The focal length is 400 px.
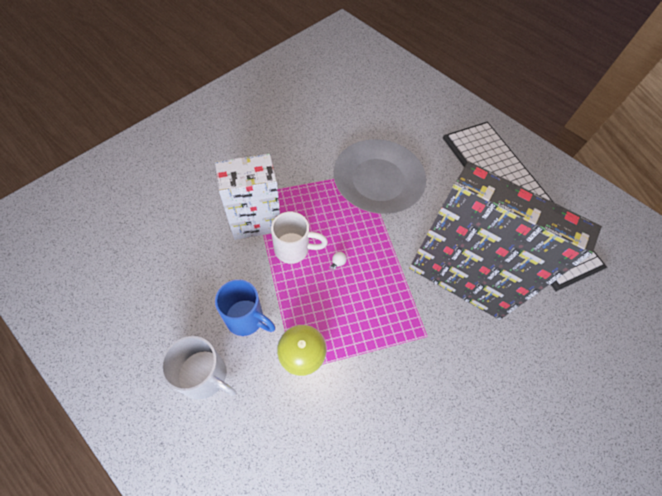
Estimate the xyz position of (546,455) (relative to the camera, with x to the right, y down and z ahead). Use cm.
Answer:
(35.4, 34.0, 65.7)

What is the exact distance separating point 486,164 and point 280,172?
0.47 m

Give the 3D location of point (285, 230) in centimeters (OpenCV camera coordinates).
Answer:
(-9.2, -3.6, 80.2)

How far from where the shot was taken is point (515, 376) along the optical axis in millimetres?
715

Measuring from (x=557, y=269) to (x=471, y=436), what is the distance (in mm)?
310

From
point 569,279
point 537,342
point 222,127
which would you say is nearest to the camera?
point 537,342

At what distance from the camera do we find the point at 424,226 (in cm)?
85.3

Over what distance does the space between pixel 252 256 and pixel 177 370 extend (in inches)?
9.77

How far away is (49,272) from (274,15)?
219.1 cm

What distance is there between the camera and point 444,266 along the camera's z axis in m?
0.73

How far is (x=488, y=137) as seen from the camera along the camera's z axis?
0.96 m

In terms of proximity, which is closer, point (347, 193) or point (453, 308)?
point (453, 308)

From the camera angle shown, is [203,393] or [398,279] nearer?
[203,393]

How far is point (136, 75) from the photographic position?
6.852 feet

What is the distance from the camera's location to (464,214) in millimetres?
592

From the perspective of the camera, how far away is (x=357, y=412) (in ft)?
2.20

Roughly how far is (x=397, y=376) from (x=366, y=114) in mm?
633

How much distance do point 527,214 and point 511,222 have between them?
0.075 feet

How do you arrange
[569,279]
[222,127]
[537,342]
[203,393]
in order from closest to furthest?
[203,393] → [537,342] → [569,279] → [222,127]

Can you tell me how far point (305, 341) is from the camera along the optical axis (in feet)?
2.11

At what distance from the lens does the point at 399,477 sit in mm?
630

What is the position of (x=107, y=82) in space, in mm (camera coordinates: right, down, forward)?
(-1148, -851, 2053)
